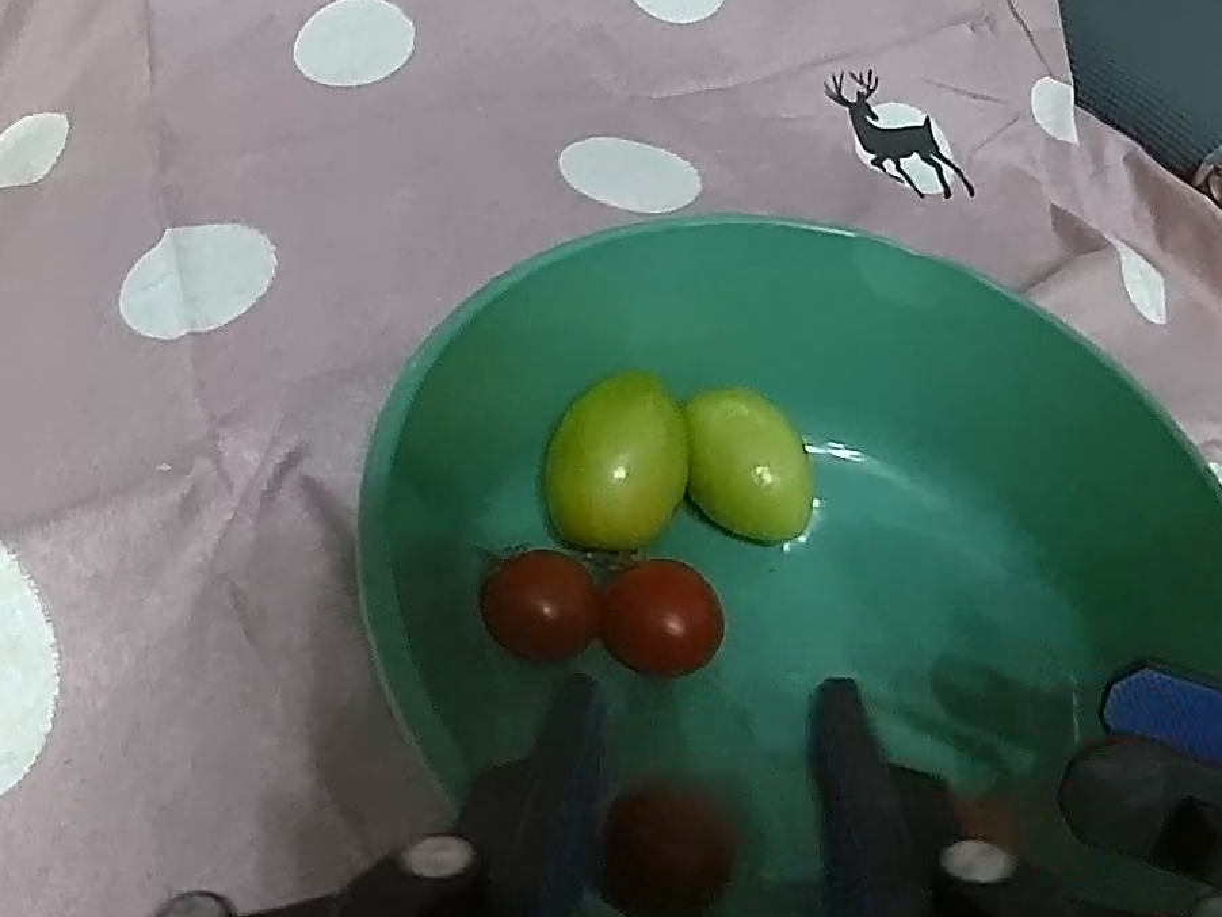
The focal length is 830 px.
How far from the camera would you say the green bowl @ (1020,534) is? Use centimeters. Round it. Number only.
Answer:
26
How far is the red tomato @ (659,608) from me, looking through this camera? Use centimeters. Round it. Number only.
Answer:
20
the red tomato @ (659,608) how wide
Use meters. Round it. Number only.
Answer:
0.03
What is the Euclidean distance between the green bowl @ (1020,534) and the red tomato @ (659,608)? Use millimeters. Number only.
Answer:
125
